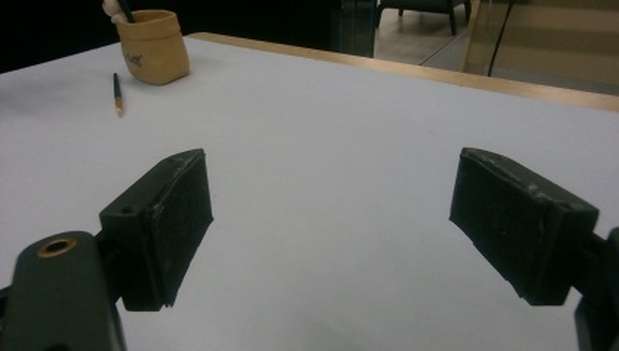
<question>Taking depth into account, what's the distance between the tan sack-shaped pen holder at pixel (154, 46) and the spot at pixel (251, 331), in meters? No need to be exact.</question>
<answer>Close to 0.37 meters.</answer>
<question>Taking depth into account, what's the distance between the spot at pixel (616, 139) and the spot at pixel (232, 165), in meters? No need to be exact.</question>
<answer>Close to 0.32 meters.</answer>
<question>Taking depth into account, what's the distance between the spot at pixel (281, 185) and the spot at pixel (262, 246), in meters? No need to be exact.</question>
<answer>Close to 0.06 meters.</answer>
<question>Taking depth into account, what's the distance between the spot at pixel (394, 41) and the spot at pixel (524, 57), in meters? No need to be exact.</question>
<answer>Close to 1.83 meters.</answer>
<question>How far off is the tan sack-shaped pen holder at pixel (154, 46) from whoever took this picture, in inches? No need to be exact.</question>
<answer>15 inches, roughly.</answer>
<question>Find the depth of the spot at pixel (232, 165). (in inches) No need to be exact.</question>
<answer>Around 10 inches.</answer>
